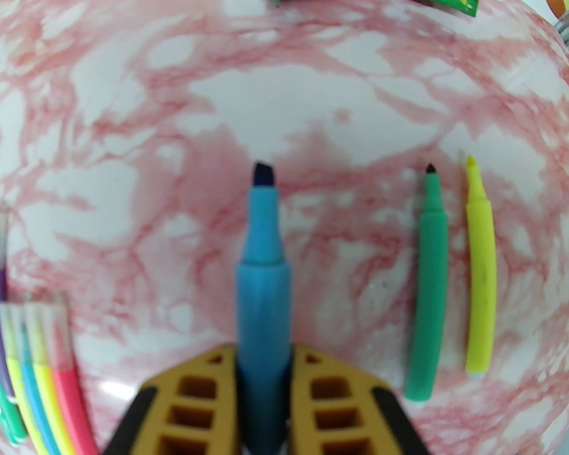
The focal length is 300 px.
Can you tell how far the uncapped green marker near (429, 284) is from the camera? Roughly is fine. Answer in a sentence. As far as I can tell, the uncapped green marker near (429, 284) is 12 cm from the camera.
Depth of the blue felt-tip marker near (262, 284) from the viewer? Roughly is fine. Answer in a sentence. The distance from the camera to the blue felt-tip marker near (262, 284) is 7 cm.
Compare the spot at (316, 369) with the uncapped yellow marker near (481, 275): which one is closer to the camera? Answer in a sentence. Of the two, the spot at (316, 369) and the uncapped yellow marker near (481, 275), the one nearest the camera is the spot at (316, 369).
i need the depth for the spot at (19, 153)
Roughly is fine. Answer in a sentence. From where the picture was taken, the spot at (19, 153) is about 14 cm away.
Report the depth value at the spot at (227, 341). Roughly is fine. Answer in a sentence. The depth of the spot at (227, 341) is 12 cm.
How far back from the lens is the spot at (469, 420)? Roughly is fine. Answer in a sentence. From the lens, the spot at (469, 420) is about 11 cm away.
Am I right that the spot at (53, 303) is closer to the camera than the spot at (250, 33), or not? Yes.
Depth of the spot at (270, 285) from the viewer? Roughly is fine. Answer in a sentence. In this image, the depth of the spot at (270, 285) is roughly 7 cm.
